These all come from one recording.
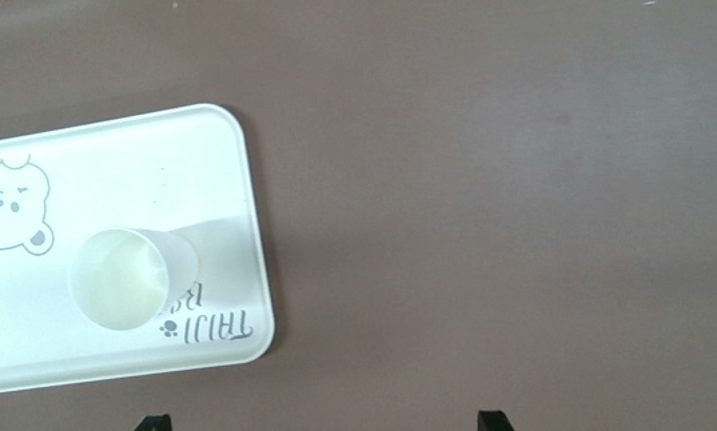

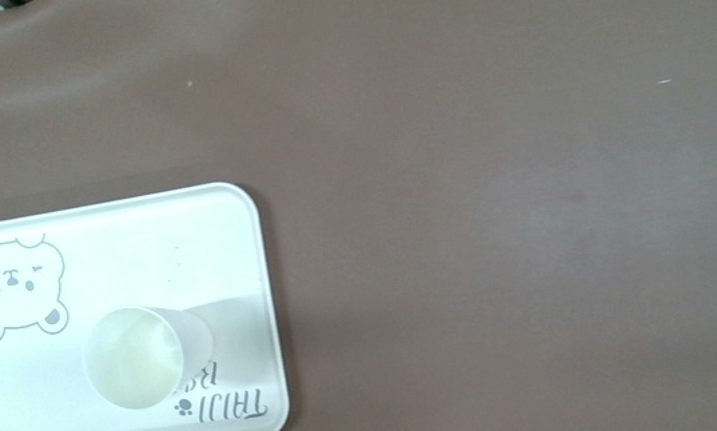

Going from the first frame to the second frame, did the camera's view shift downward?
no
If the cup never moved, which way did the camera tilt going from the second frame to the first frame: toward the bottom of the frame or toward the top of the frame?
toward the bottom of the frame
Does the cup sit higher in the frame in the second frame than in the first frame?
no
